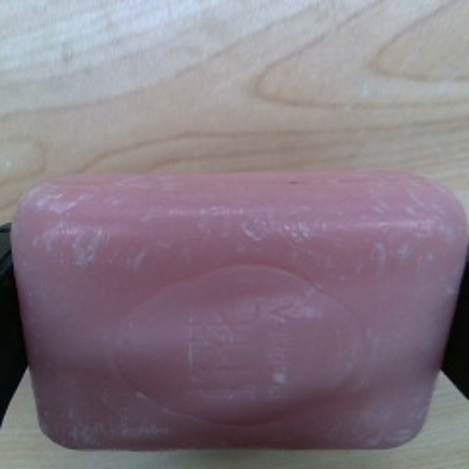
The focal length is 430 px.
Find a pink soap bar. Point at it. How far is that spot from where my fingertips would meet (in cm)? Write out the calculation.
Where the fingertips would meet: pixel (217, 242), depth ≈ 11.2 cm
Pink soap bar: pixel (239, 298), depth ≈ 7.1 cm
Ahead = object depth − fingertip depth = 7.1 − 11.2 = -4.1 cm
Right of the fingertips ≈ 0.0 cm
Down from the fingertips ≈ 0.9 cm
Total distance = √(ahead² + right² + down²) = √((-4.1)² + 0.0² + 0.9²) = 4.2 cm
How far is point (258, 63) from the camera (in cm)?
10.0
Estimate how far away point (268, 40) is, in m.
0.098
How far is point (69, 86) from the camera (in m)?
0.101
